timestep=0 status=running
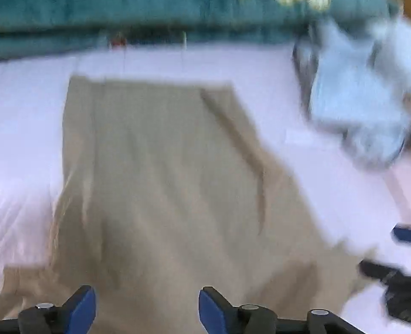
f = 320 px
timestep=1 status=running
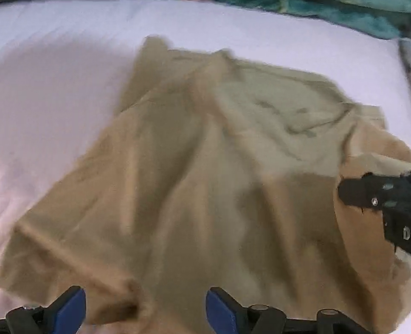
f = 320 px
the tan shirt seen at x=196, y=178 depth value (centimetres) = 27.2
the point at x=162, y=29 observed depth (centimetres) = 40.9
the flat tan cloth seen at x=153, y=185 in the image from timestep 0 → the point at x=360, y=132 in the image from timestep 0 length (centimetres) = 50.4
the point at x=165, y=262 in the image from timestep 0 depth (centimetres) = 44.2
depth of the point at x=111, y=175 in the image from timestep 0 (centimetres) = 49.4
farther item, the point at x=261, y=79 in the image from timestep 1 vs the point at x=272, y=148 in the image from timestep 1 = point at x=261, y=79 in the image from timestep 1
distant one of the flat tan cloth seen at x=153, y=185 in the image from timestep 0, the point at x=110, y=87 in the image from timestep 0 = point at x=110, y=87 in the image from timestep 0
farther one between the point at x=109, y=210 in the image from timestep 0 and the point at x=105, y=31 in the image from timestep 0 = point at x=105, y=31 in the image from timestep 0
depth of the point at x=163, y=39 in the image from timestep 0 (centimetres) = 73.7
